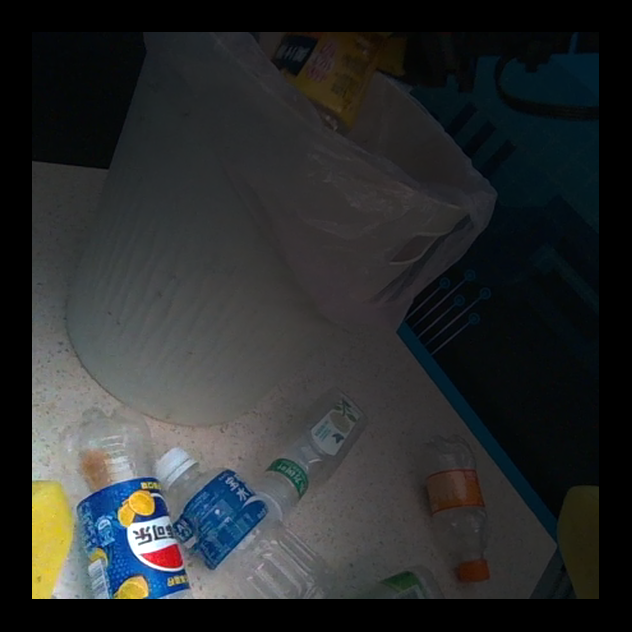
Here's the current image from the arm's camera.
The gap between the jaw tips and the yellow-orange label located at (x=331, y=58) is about 27.7 centimeters.
